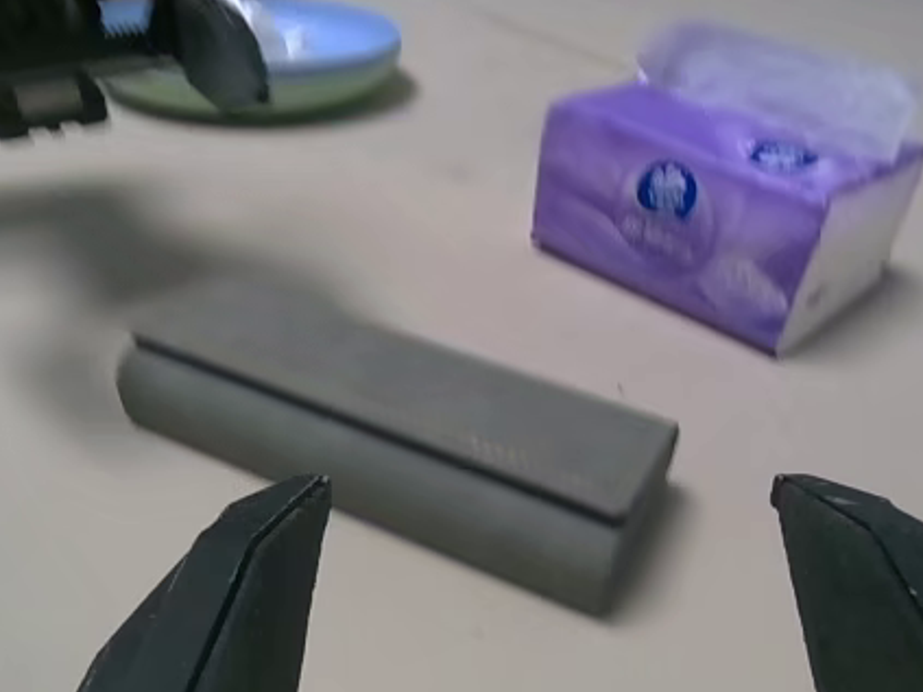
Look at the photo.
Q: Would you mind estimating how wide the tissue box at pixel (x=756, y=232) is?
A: The tissue box at pixel (x=756, y=232) is approximately 8 cm in width.
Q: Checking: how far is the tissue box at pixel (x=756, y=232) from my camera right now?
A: Looking through the camera, the tissue box at pixel (x=756, y=232) is about 30 cm away.
